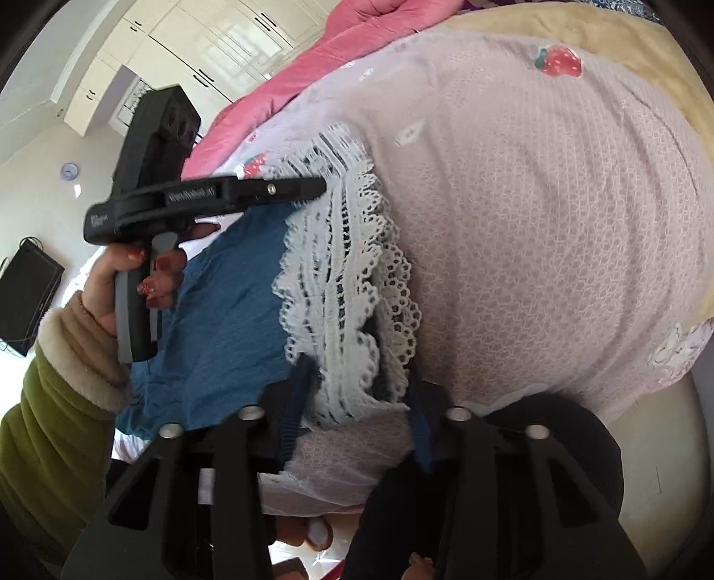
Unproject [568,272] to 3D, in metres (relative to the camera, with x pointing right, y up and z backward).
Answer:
(0.084, 0.008, -0.083)

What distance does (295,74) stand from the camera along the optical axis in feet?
1.779

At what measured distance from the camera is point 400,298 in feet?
0.342

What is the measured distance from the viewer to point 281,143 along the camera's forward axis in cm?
39.6

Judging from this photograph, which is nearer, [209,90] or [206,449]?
[206,449]

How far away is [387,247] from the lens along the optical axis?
0.112m

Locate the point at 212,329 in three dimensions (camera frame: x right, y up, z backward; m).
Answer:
(-0.106, -0.026, -0.184)

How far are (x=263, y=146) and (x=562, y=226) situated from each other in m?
0.527

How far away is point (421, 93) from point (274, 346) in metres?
0.240

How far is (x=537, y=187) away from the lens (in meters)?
0.096

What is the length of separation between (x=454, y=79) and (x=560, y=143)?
0.139 m

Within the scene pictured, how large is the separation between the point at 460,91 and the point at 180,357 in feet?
1.074

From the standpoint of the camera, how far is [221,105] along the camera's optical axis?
6.544ft

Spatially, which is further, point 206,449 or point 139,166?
point 139,166

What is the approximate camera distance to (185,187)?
0.392 ft

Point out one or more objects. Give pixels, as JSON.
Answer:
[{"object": "wide white lace-trimmed hem", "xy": [348, 286]}, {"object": "cream cuff", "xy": [77, 360]}]

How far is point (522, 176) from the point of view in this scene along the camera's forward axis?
4.01 inches

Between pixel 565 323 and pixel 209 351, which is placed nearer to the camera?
pixel 565 323
